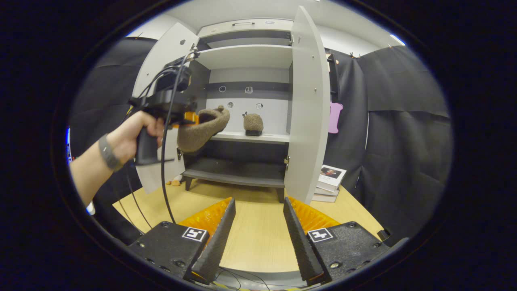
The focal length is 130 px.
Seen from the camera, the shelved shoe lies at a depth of 17.6 inches.
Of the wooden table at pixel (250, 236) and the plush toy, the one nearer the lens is the wooden table.
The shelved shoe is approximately 2.8 inches in width.
